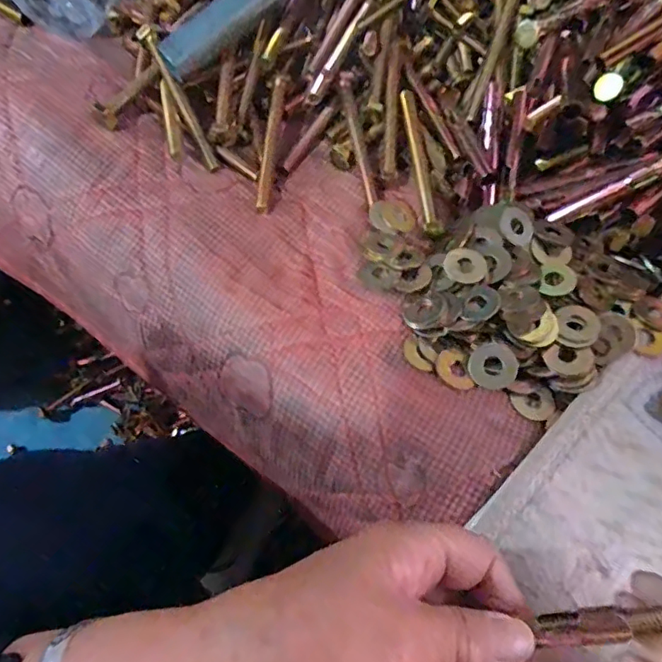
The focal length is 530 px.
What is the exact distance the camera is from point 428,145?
1.168 ft

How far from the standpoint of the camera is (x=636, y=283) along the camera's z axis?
31.9cm

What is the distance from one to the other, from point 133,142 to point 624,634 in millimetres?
361

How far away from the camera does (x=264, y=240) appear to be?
0.32m

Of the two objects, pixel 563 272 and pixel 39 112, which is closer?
pixel 563 272

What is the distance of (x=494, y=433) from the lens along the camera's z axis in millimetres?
273

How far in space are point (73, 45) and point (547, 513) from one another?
413mm

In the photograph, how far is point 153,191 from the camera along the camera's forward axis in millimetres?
334

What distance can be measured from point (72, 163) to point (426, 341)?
250 mm

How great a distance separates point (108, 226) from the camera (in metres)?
0.33

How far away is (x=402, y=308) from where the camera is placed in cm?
30.6

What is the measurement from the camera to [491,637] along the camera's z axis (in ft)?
0.62

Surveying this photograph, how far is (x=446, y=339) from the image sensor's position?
29.9 cm

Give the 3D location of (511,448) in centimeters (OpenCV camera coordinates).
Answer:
(9.1, 5.9, 26.9)

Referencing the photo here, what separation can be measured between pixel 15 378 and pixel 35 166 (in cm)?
54.3

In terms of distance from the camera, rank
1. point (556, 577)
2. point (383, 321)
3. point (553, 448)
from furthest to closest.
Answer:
1. point (383, 321)
2. point (553, 448)
3. point (556, 577)

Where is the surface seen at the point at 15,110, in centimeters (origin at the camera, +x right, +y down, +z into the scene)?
(-20.7, -14.4, 35.0)

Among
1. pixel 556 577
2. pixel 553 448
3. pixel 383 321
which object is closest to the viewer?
pixel 556 577

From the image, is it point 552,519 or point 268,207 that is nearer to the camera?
point 552,519

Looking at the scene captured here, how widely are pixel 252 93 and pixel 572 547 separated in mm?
327

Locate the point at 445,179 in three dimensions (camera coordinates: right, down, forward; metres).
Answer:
(0.076, -0.101, 0.356)

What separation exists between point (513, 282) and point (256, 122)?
20.0cm

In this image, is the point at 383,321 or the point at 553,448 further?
the point at 383,321
